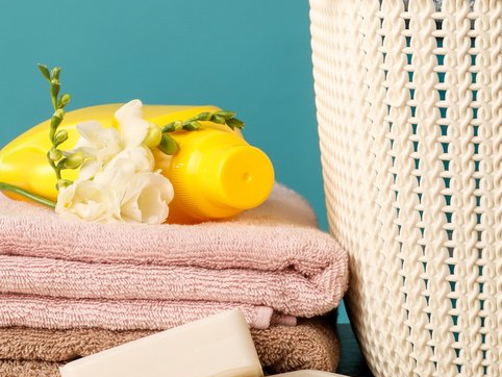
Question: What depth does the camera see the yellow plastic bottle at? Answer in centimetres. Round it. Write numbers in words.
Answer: ninety centimetres

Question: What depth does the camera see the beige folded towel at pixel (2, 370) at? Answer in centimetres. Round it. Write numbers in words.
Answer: eighty-six centimetres

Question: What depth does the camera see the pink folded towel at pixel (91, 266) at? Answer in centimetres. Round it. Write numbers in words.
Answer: eighty-six centimetres

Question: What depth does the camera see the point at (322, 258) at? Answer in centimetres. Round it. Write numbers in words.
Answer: eighty-six centimetres

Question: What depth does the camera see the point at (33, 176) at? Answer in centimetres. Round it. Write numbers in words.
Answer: ninety-four centimetres

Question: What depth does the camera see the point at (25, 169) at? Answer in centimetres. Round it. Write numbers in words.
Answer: ninety-four centimetres

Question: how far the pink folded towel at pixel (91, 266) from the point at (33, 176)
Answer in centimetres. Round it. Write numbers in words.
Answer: nine centimetres

